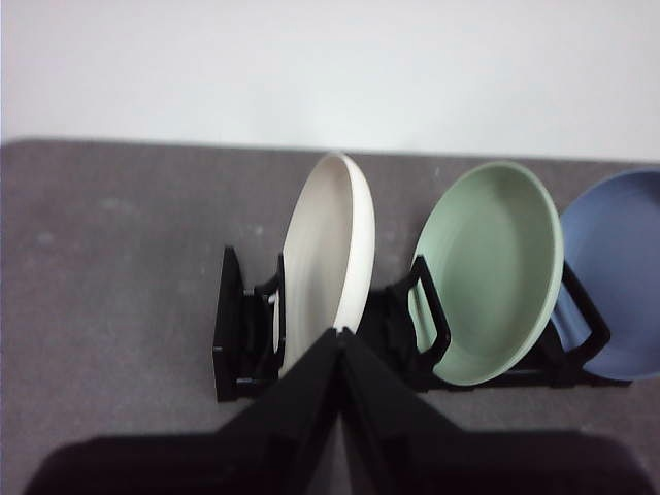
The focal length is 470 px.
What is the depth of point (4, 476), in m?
0.352
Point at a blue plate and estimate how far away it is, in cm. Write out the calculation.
Position in the image: (611, 224)
Edge pixels: (610, 177), (610, 377)
Size in pixels = 377 - 177 = 200 px
Actual size: about 19.2 cm
Depth = focal length * actual size / size in pixels = 470 * 19.2 / 200 = 45.1 cm
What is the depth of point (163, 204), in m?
0.605
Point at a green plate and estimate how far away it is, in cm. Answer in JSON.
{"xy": [491, 244], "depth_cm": 43.2}
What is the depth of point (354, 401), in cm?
9.4
